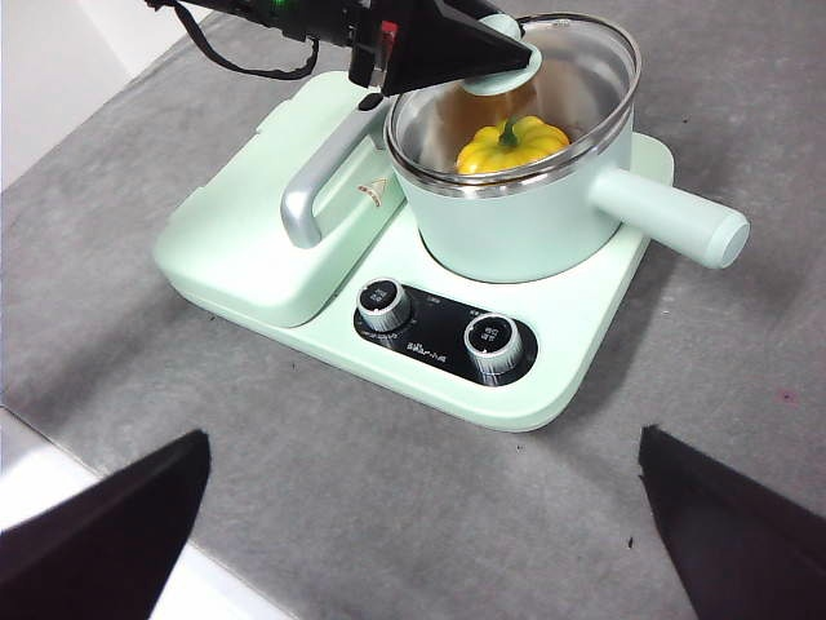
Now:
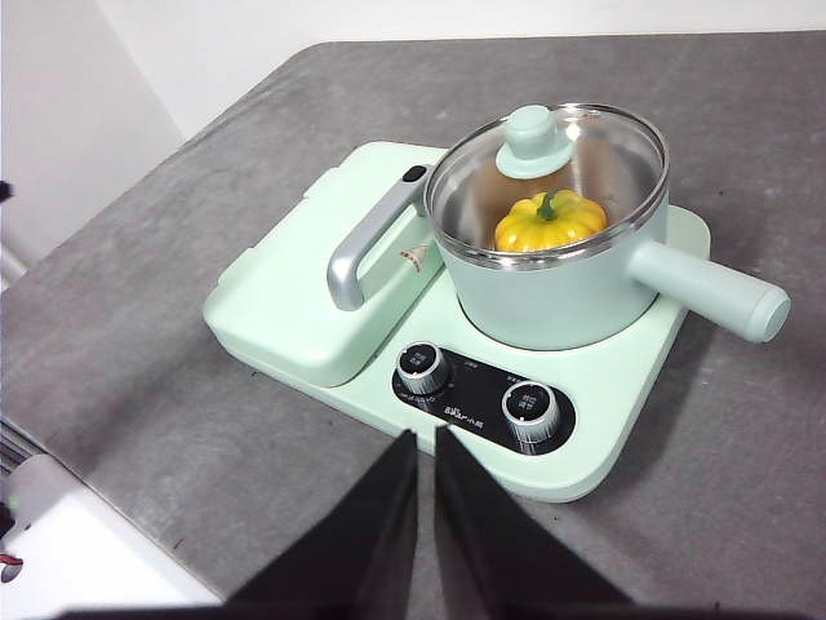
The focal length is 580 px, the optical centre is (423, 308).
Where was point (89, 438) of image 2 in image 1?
[43, 389]
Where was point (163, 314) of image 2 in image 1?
[114, 261]
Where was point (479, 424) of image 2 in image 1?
[442, 358]
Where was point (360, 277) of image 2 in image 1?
[317, 213]
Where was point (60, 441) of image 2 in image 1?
[12, 393]
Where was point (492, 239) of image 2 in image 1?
[454, 166]
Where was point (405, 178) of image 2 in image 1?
[361, 107]
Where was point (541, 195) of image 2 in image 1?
[503, 122]
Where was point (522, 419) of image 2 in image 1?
[484, 351]
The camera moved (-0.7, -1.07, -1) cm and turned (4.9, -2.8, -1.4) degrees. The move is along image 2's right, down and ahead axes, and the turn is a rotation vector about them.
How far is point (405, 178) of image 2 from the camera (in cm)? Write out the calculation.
In image 1: (361, 107)
Lens distortion: small
With the camera's turn undone = (361, 107) rotated by (-4.9, 2.8, 1.4) degrees = (395, 161)
Shift in y = 161 - 178 = -17 px
Pixels from centre = 161 - 308 = -147 px
Depth = (focal length * move down - pixels from centre * move ahead) / shift = (580 * (-1.07) - (-147) * (-1)) / (-17) = (-620.6 - 147) / (-17) = -767.6 / (-17) = 45.2 cm
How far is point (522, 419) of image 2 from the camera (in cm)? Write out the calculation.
In image 1: (484, 351)
Lens distortion: small
With the camera's turn undone = (484, 351) rotated by (-4.9, 2.8, 1.4) degrees = (512, 404)
Shift in y = 404 - 419 = -15 px
Pixels from centre = 404 - 308 = 96 px
Depth = (focal length * move down - pixels from centre * move ahead) / shift = (580 * (-1.07) - 96 * (-1)) / (-15) = (-620.6 - (-96)) / (-15) = -524.6 / (-15) = 35.0 cm
